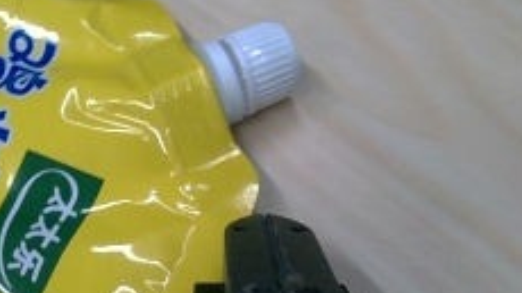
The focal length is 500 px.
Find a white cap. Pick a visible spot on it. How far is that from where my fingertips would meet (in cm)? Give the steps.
Where the fingertips would meet: pixel (254, 246), depth ~ 11.2 cm
White cap: pixel (250, 57), depth ~ 12.1 cm
Forward = object depth - fingertip depth = 12.1 - 11.2 = 0.9 cm
Right of the fingertips ~ 0.0 cm
Down from the fingertips ~ -4.6 cm
Total distance = sqrt(forward**2 + right**2 + down**2) = sqrt(0.9**2 + 0.0**2 + (-4.6)**2) = 4.7 cm
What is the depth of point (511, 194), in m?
0.115
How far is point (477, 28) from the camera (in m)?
0.133
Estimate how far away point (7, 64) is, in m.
0.103
